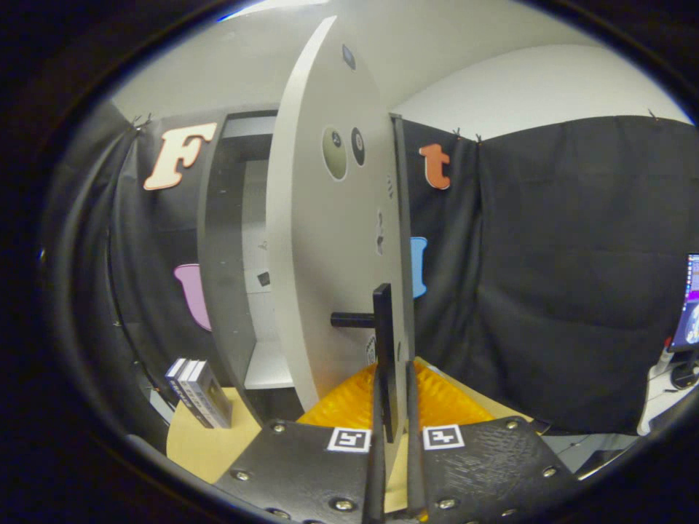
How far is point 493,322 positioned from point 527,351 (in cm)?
29.2

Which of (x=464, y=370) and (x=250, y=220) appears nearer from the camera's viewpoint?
(x=250, y=220)

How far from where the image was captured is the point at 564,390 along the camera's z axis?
63.6 centimetres

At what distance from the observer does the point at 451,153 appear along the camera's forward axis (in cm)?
119.3

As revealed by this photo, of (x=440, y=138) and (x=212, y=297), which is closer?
(x=212, y=297)

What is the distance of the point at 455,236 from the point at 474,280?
0.33 m

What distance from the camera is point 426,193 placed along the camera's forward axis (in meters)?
1.14

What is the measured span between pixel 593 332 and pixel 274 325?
4.186ft

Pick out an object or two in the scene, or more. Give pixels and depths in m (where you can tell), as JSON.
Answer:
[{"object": "pale shelf", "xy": [268, 367], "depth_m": 0.467}, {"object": "black bar handle", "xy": [384, 342]}, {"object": "tan tabletop", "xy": [206, 444]}, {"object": "grey cabinet", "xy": [220, 240], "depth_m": 0.442}, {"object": "small striped box", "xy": [199, 393]}]

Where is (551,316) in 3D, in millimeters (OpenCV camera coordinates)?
(942, 295, 803)

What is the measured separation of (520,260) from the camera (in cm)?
98.9

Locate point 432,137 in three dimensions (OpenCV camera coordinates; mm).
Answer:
(432, -827, 1133)

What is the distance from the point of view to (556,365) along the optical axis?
2.376ft

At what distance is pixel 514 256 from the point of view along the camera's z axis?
3.368 ft

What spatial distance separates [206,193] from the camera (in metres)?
0.35

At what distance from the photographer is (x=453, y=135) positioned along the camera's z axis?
3.934ft

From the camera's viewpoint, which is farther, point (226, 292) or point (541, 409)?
point (541, 409)

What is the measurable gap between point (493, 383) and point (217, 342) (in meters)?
1.48
